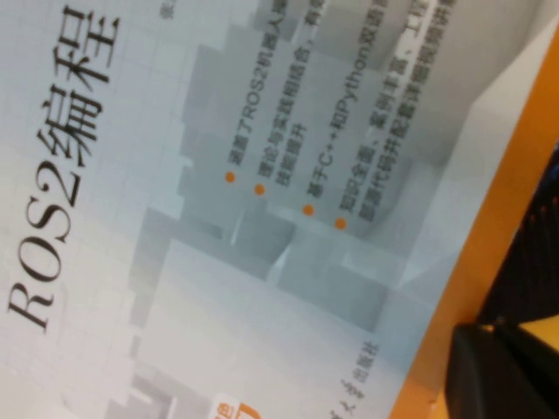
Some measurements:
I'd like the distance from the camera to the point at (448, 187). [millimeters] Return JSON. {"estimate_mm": 117}
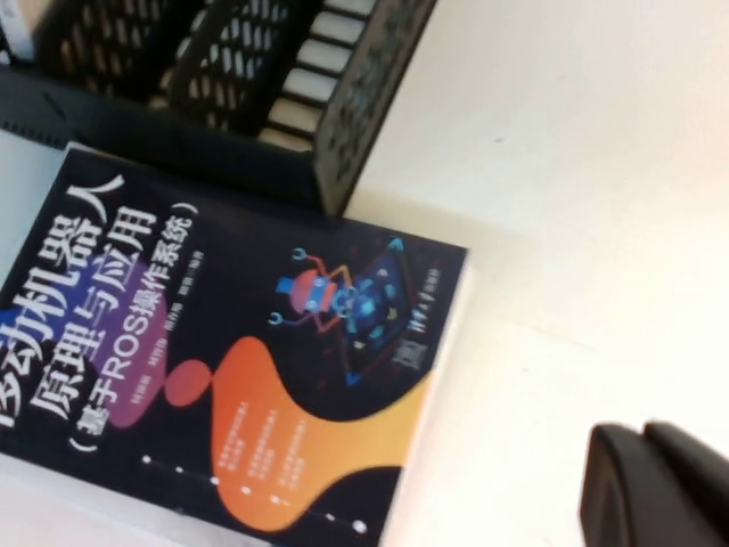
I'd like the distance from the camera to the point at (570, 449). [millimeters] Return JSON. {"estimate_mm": 386}
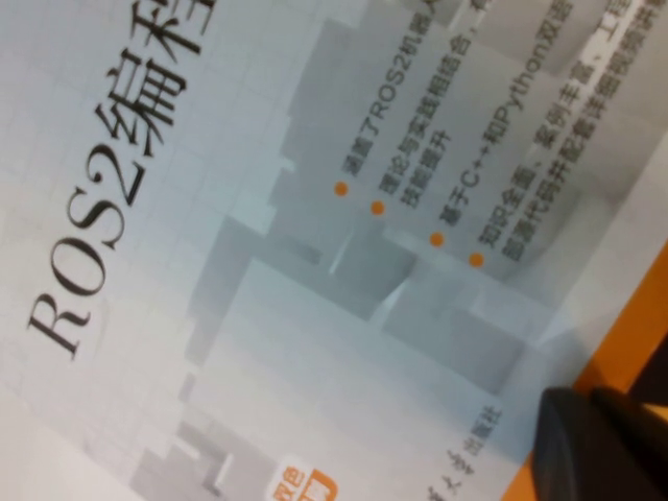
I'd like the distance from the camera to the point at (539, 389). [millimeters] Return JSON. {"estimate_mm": 121}
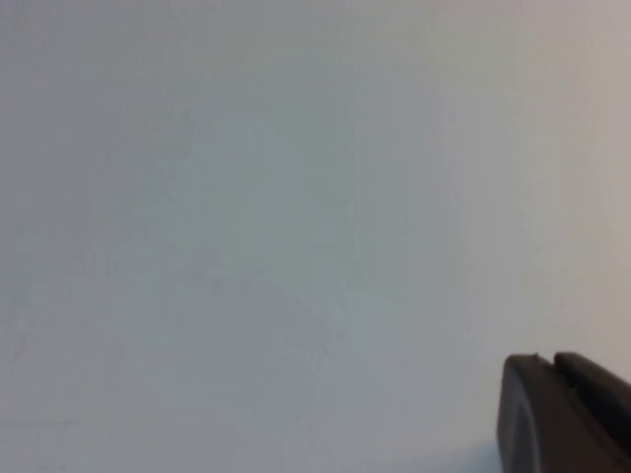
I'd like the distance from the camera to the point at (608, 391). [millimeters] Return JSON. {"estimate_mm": 92}
